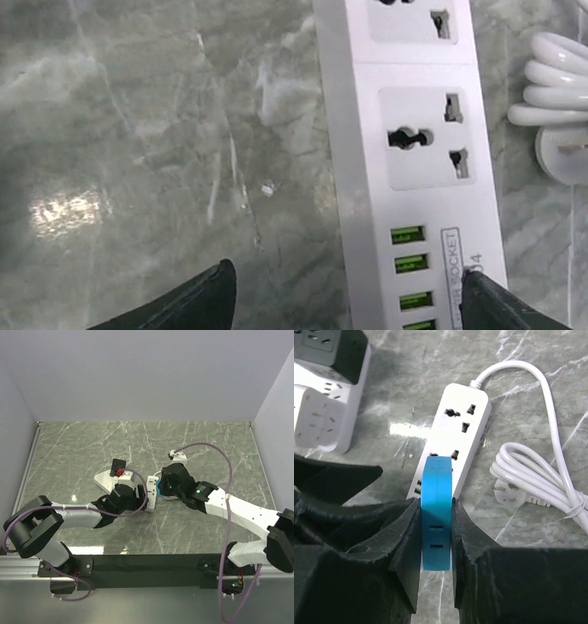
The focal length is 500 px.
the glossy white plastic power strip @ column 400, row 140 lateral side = Right
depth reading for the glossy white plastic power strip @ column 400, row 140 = 0.169 meters
